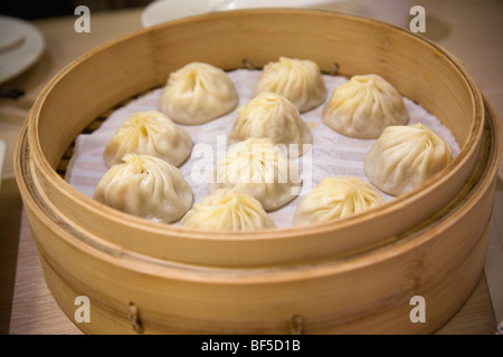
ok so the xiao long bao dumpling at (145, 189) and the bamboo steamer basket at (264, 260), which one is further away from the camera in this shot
xiao long bao dumpling

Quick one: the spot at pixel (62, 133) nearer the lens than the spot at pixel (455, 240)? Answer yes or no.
no

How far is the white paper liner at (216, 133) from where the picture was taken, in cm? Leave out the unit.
49

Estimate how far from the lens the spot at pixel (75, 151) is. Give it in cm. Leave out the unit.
48

